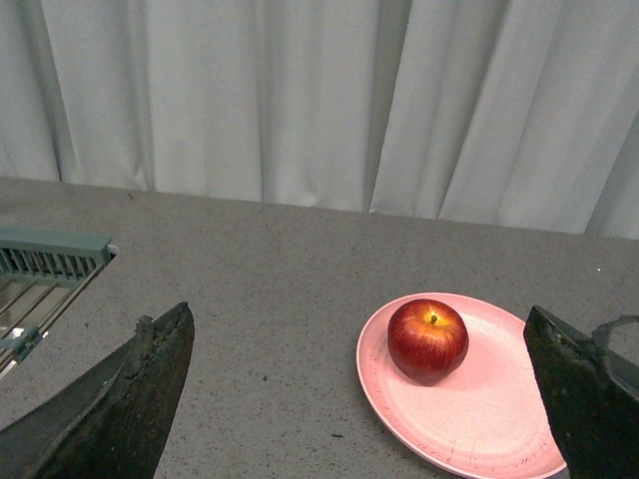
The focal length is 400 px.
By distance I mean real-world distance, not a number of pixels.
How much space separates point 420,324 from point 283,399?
6.11 inches

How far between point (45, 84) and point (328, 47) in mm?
510

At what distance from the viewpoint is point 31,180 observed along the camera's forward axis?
0.790 meters

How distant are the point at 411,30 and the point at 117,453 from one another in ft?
2.010

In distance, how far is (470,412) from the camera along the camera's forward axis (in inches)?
15.29

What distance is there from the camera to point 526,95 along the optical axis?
22.94 inches

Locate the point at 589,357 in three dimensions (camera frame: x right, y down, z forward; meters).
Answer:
(0.053, 0.022, 0.078)

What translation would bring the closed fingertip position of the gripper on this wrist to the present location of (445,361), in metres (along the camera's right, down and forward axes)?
(0.111, 0.091, 0.276)

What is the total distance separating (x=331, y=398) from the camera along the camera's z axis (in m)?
0.400

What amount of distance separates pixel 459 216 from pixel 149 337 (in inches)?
27.41

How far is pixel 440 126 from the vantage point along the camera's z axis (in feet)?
2.092

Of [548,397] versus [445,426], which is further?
[445,426]

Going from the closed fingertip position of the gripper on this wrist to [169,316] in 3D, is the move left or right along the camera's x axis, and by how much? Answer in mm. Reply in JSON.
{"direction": "left", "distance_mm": 44}

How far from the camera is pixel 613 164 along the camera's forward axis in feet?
2.146

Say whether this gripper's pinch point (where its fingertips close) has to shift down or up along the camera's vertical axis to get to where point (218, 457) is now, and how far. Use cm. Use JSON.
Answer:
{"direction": "down", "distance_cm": 16.5}

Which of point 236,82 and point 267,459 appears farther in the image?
point 236,82

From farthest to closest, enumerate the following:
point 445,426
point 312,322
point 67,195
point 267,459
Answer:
point 67,195, point 312,322, point 445,426, point 267,459

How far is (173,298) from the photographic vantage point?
51.6cm

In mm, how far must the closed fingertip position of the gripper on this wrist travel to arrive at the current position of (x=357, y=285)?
458

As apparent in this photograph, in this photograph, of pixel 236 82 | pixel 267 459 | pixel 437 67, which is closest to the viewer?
pixel 267 459

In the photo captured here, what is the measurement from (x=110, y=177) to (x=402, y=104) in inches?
21.94

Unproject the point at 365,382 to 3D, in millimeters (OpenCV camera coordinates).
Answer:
(47, 134, 392)

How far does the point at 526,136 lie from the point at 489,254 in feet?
0.653

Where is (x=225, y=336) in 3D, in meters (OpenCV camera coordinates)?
(-0.108, 0.105, 0.464)

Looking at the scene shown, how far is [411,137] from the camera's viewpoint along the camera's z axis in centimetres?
64.0

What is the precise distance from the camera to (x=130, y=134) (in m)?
0.717

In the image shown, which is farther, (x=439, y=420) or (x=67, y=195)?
(x=67, y=195)
